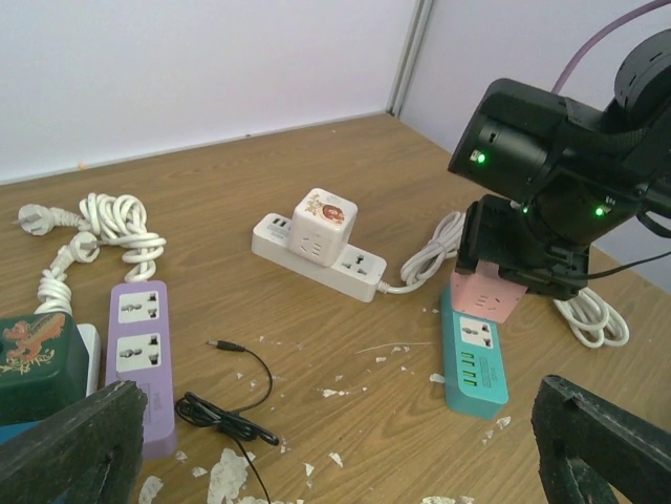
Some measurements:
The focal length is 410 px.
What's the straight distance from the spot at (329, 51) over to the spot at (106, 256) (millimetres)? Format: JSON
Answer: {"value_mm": 517}
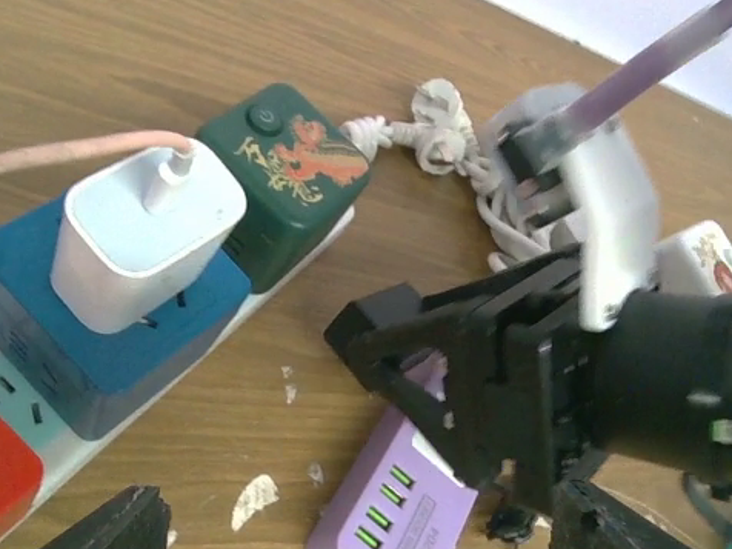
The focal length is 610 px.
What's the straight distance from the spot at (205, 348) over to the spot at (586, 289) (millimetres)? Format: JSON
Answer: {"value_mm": 134}
